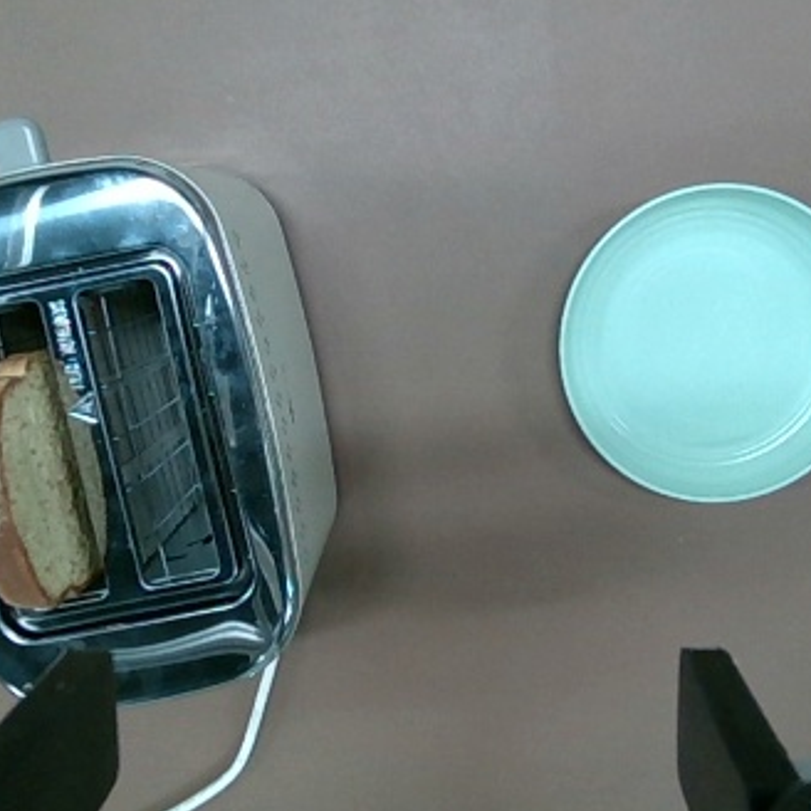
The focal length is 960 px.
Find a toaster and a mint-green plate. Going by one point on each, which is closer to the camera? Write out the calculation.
Toaster: at (142, 270), depth: about 41.8 cm
Mint-green plate: at (718, 315), depth: about 60.6 cm
Comparison: 41.8 < 60.6
Answer: toaster
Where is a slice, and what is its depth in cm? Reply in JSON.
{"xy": [38, 545], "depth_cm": 39.5}
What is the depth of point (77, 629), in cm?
43.3
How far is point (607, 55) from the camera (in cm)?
59.4
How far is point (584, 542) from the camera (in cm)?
62.5
